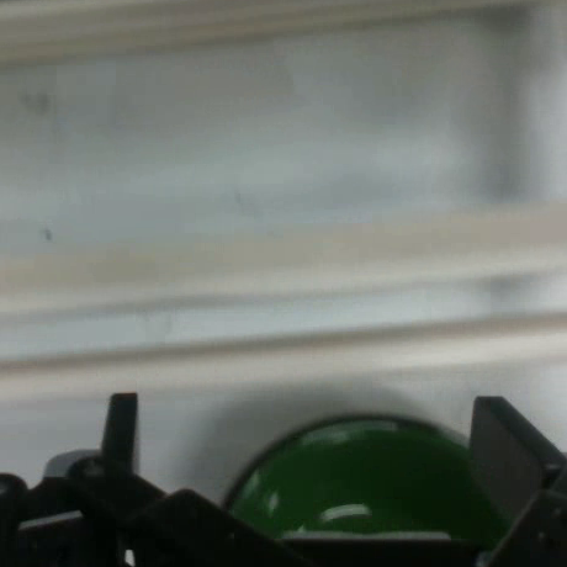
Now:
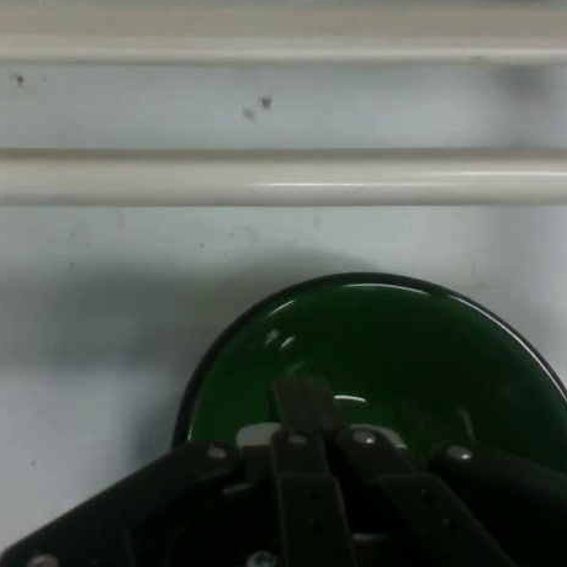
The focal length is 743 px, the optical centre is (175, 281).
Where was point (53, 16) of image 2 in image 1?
[68, 266]
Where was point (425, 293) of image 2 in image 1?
[411, 436]
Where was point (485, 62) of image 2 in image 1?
[426, 282]
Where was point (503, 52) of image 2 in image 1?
[441, 274]
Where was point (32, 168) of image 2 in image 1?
[62, 377]
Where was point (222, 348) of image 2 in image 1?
[236, 502]
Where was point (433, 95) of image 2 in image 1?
[418, 215]
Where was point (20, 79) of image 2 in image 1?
[48, 235]
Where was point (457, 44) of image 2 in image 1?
[401, 270]
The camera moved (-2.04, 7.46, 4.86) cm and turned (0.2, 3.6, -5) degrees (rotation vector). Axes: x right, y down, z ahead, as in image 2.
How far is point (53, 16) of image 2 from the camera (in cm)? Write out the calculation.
Same point in image 1: (68, 266)
Lens distortion: small
Without the rotation = (68, 266) rotated by (-0.2, -3.6, 5) degrees = (22, 257)
Parallax in y = 257 - 16 = 241 px
Pixels from centre = 257 - 281 = -24 px
Depth = (focal length * move down - pixels from centre * move ahead) / parallax = (743 * 7.46 - (-24) * 4.86) / 241 = (5542.78 - (-116.64)) / 241 = 5659.42 / 241 = 23.5 cm
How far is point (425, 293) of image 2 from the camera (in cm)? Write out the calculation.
Same point in image 1: (411, 436)
Lens distortion: small
Without the rotation = (411, 436) rotated by (-0.2, -3.6, 5) degrees = (347, 454)
Parallax in y = 454 - 293 = 161 px
Pixels from centre = 454 - 281 = 173 px
Depth = (focal length * move down - pixels from centre * move ahead) / parallax = (743 * 7.46 - 173 * 4.86) / 161 = (5542.78 - 840.78) / 161 = 4702 / 161 = 29.2 cm
